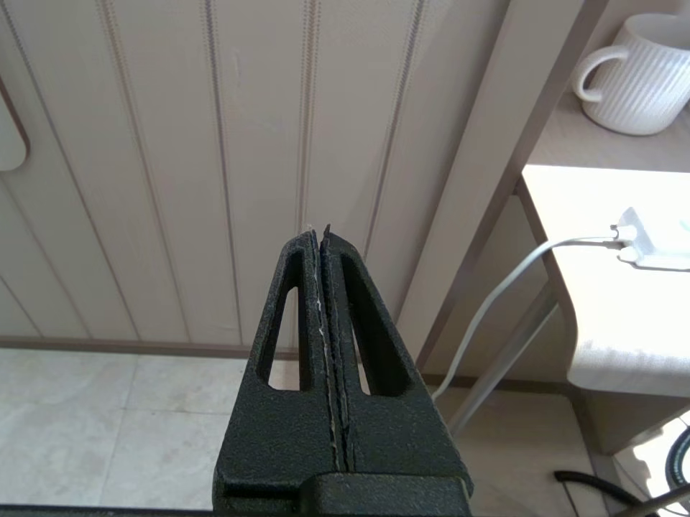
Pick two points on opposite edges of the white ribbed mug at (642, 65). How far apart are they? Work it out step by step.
Physical size: about 9.2 cm
Opposite edges: (613, 44), (688, 99)
Size in the image = sqrt((688 - 613)^2 + (99 - 44)^2) = 93 px
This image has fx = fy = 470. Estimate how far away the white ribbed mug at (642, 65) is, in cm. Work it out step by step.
Depth = focal length * physical size / size in the image = 470 * 9.2 / 93 = 46.5 cm
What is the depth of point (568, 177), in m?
0.462
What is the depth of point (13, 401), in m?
1.198
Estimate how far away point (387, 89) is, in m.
0.633
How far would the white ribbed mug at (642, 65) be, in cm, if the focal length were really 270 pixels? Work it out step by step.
Depth = focal length * physical size / size in the image = 270 * 9.2 / 93 = 26.7 cm
